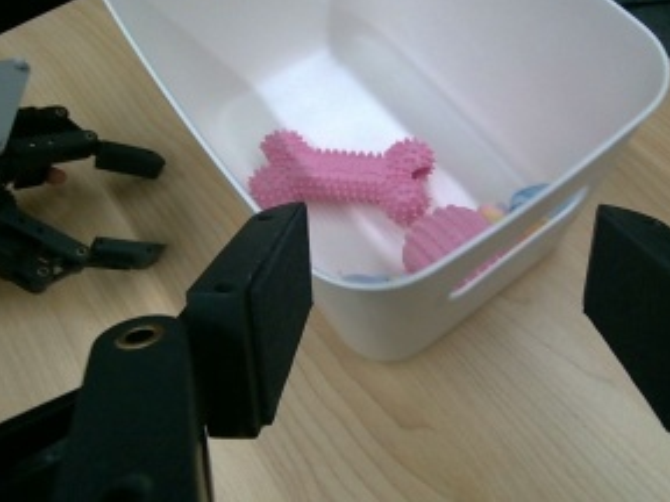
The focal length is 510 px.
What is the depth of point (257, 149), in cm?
36.6
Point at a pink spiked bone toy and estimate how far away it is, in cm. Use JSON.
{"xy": [308, 173], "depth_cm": 31.9}
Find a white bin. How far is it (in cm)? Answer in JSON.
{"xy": [454, 45], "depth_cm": 34.1}
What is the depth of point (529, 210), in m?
0.184
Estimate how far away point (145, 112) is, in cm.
39.0
